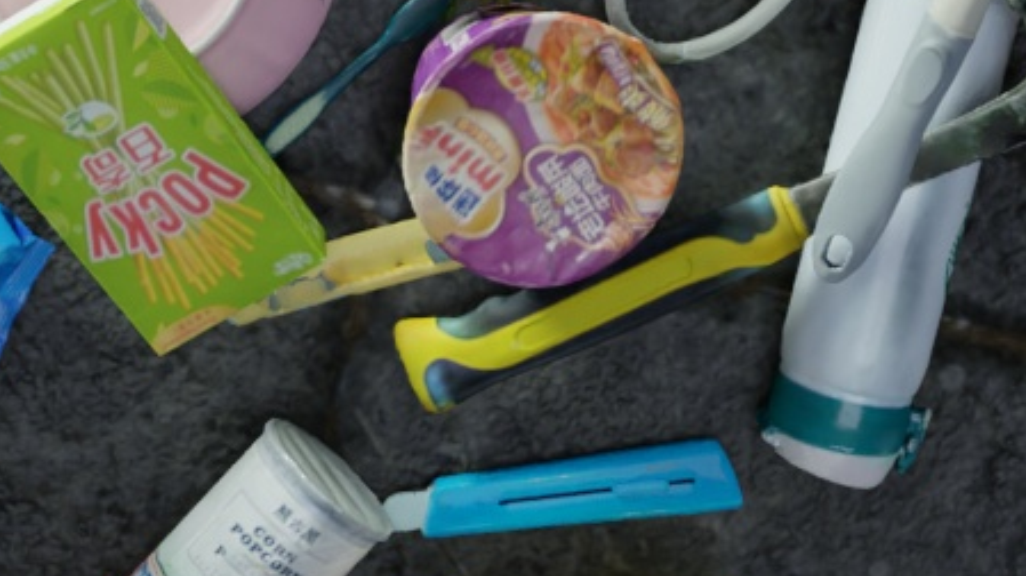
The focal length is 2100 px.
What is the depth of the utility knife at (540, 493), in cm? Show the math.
Edge pixels: (383, 505), (735, 473)
Physical span parallel to the image plane ≈ 15.8 cm
Span in pixels = √((735 − 383)² + (505 − 473)²) = 353 px
Distance = focal length × physical span / span in pixels = 2100 × 15.8 / 353 = 94.0 cm
